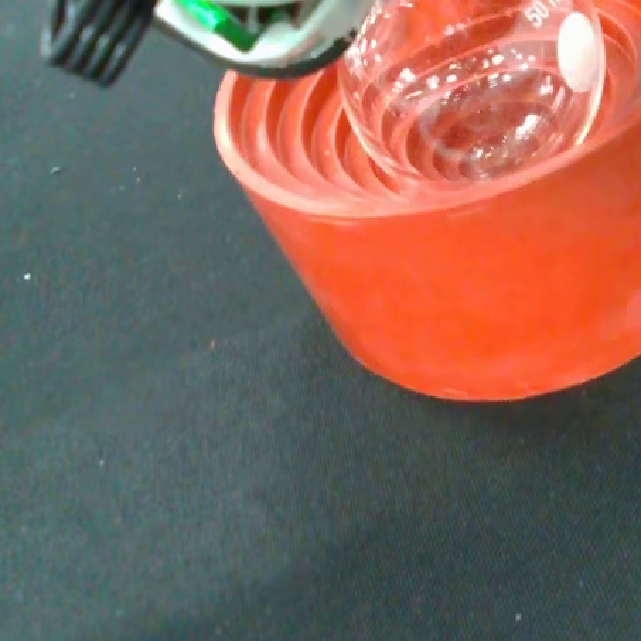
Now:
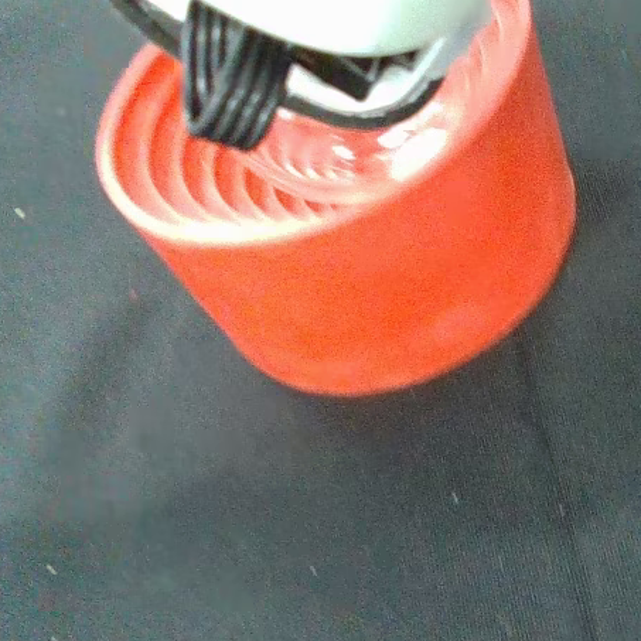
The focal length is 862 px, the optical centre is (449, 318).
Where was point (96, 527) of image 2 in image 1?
[227, 606]
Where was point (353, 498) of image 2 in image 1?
[547, 523]
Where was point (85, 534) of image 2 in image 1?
[214, 617]
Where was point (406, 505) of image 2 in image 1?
[619, 522]
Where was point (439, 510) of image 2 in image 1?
out of view
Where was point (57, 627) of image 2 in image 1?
out of view
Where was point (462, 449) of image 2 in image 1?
out of view
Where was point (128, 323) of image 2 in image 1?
[208, 372]
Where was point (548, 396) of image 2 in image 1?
out of view
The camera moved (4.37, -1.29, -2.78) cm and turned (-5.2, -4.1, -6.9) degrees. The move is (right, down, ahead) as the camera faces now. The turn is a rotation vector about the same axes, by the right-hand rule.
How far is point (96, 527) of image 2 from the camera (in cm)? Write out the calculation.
Same point in image 1: (227, 606)
Lens distortion: small
Corrected for the turn = (227, 606) rotated by (5.2, 4.1, 6.9) degrees = (269, 494)
Parallax in x = 269 - 96 = 173 px
Pixels from centre = 269 - 449 = -180 px
Depth = (focal length * move right - pixels from centre * move ahead) / parallax = (862 * 4.37 - (-180) * (-2.78)) / 173 = (3766.94 - 500.4) / 173 = 3266.54 / 173 = 18.9 cm
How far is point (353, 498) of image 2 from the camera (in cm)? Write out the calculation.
Same point in image 1: (547, 523)
Lens distortion: small
Corrected for the turn = (547, 523) rotated by (5.2, 4.1, 6.9) degrees = (587, 457)
Parallax in x = 587 - 353 = 234 px
Pixels from centre = 587 - 449 = 138 px
Depth = (focal length * move right - pixels from centre * move ahead) / parallax = (862 * 4.37 - 138 * (-2.78)) / 234 = (3766.94 - (-383.64)) / 234 = 4150.58 / 234 = 17.7 cm
